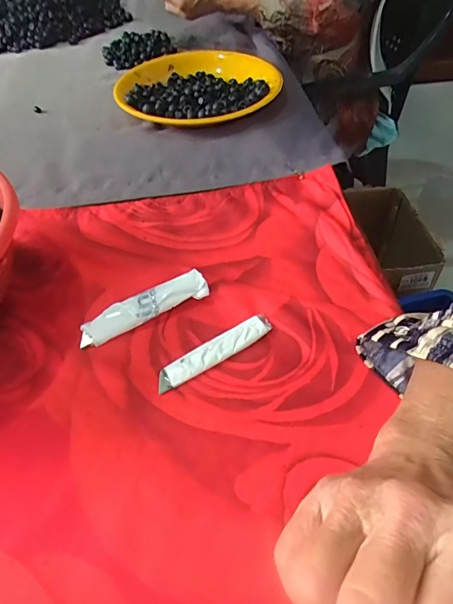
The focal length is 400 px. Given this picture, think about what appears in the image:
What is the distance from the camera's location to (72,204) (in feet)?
1.573

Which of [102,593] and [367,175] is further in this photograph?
[367,175]

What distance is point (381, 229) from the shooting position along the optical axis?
0.887m

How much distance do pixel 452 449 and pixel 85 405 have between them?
248 mm

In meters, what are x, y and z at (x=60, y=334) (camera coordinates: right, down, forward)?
(-0.146, 0.029, 0.354)

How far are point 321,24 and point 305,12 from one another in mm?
33

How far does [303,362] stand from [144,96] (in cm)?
48.0

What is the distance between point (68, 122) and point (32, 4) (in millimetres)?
414

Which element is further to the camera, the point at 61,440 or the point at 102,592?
the point at 61,440

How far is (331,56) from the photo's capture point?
0.718 meters

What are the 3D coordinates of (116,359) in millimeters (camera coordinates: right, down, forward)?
(-91, 48, 336)

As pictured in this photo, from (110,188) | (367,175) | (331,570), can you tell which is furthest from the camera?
(367,175)

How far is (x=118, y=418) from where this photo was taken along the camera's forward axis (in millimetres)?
304

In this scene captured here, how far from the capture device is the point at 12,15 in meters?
0.802

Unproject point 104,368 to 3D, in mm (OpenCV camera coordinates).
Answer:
(-101, 55, 331)

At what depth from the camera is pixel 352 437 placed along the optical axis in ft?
0.948

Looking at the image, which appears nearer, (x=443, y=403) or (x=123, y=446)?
(x=443, y=403)

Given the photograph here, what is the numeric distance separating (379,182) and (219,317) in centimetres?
70.0

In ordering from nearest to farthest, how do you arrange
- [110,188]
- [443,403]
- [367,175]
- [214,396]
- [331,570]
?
1. [331,570]
2. [443,403]
3. [214,396]
4. [110,188]
5. [367,175]

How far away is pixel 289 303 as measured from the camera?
14.25 inches

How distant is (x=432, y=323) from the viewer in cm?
29.9

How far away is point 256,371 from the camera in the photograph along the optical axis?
326 mm

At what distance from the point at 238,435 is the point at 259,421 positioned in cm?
1.9
